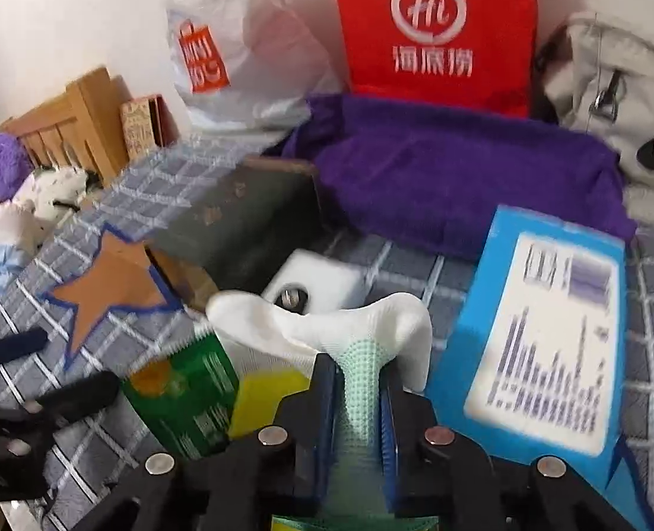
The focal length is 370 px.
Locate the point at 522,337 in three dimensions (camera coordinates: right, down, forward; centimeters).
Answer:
(8.7, 3.2, 14.4)

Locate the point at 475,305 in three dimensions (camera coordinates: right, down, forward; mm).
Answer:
(71, 19, 164)

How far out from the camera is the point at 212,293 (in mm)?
226

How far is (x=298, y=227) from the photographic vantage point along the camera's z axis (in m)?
0.270

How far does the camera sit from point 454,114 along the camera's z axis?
38.0 cm

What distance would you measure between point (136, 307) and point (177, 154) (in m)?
0.284

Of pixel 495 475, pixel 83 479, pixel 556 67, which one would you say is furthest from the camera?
pixel 556 67

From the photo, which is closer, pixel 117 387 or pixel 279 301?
pixel 117 387

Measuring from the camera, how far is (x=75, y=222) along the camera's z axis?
400mm

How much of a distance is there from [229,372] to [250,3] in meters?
0.396

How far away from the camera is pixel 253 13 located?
1.141 ft

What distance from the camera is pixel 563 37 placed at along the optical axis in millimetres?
302

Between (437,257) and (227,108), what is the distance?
36.0cm

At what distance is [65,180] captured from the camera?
1031 millimetres

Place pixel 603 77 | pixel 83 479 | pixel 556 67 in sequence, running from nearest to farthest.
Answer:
pixel 83 479 < pixel 603 77 < pixel 556 67

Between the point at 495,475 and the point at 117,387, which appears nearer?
the point at 495,475

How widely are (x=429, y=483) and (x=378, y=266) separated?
0.211 meters

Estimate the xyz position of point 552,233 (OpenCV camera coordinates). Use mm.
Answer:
(130, -19, 183)

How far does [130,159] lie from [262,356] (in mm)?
962

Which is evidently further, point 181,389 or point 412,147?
point 412,147

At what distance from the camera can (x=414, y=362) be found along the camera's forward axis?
0.407 ft

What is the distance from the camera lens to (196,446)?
5.88 inches

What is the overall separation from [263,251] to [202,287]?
0.155 ft
